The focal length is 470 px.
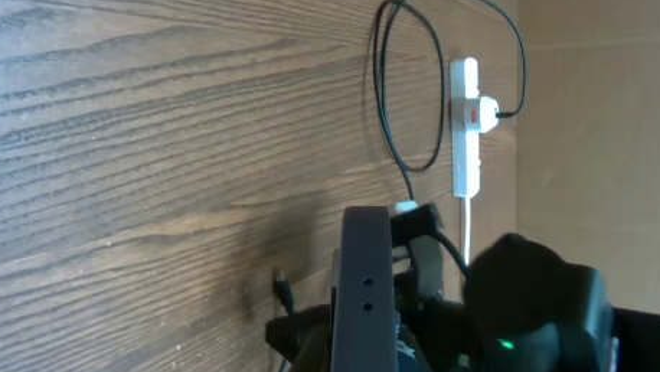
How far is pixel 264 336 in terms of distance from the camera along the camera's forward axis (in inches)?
14.83

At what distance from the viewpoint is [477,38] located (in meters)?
0.756

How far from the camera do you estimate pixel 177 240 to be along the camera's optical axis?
30.6 centimetres

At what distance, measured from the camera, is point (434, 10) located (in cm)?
60.9

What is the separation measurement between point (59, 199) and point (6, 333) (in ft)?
0.217

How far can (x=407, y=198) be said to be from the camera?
0.571 m

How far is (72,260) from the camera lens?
25.4cm

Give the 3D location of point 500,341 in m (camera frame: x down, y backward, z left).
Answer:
(0.076, -0.222, -0.083)

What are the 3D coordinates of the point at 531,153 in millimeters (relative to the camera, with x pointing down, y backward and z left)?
(-71, -993, -442)

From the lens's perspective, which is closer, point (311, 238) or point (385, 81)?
point (311, 238)

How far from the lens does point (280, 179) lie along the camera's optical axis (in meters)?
0.382

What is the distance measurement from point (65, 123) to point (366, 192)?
30.2 cm

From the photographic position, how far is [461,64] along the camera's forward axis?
2.139 ft

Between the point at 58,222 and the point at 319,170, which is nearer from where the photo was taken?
the point at 58,222

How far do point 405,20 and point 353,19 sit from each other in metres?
0.116

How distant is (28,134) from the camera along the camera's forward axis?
0.767 ft

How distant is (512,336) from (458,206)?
0.515m

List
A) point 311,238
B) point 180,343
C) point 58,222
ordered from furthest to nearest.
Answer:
point 311,238 > point 180,343 > point 58,222

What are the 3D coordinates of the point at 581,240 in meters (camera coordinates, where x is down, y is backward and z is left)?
(0.117, -0.966, -0.543)

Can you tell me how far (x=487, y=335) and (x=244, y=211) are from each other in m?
0.196

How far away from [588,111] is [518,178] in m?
0.203

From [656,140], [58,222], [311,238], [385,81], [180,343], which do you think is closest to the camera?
[58,222]

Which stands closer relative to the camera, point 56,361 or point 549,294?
point 549,294
